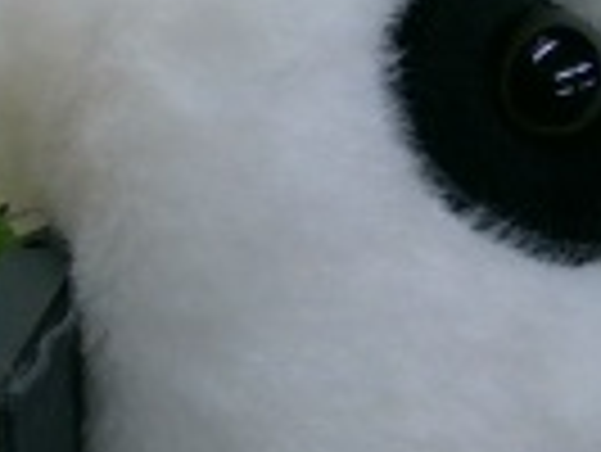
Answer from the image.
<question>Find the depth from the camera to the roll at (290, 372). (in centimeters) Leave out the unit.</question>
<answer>Roll not found</answer>
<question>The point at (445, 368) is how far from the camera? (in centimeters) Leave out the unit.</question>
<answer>8.5</answer>
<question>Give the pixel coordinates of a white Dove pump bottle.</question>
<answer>No white Dove pump bottle visible</answer>
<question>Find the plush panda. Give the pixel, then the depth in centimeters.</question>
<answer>(372, 183), 8.6 cm</answer>
